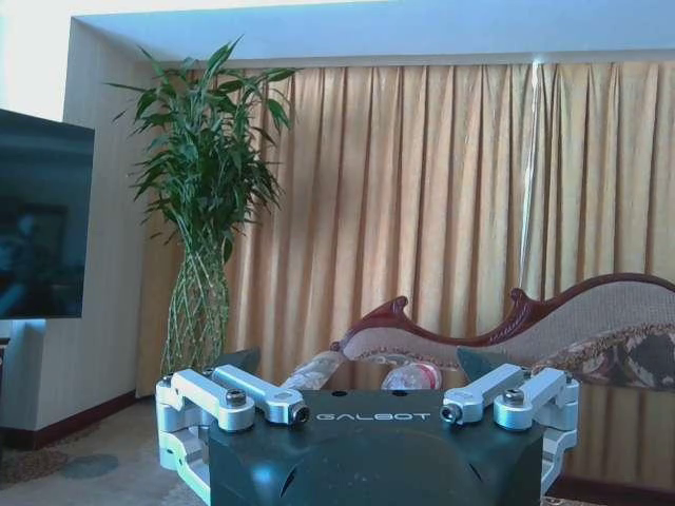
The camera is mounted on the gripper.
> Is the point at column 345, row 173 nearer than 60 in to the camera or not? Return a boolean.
False
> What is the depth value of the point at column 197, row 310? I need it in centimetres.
That's 205.8 cm.
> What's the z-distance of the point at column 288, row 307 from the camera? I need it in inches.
It's about 107.5 in away.
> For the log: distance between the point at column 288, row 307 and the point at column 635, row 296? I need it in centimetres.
Best guess: 189.3 cm.
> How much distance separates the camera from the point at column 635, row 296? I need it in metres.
About 1.873 m.
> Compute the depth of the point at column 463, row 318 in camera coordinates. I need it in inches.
About 100.0 in.
